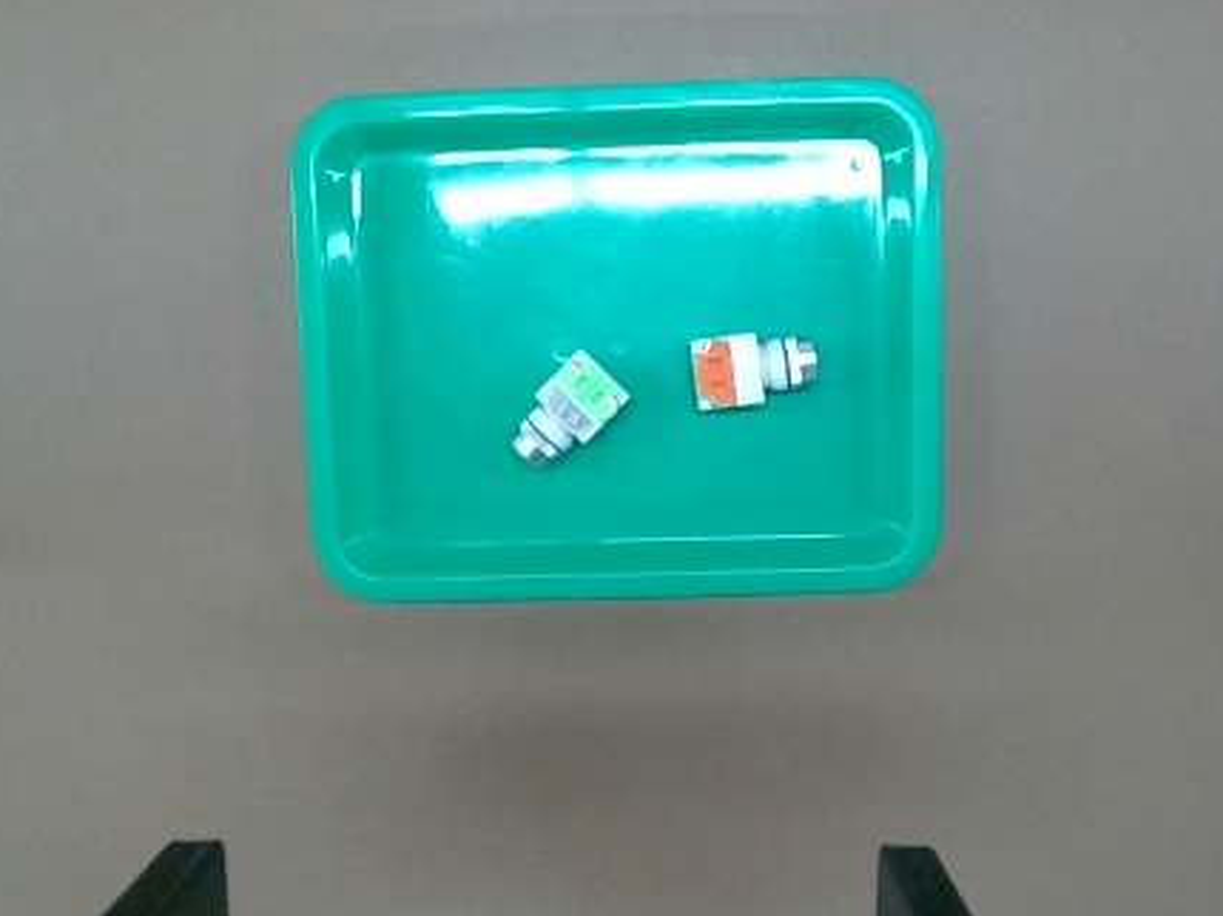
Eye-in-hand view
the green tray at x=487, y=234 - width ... 32.9 centimetres
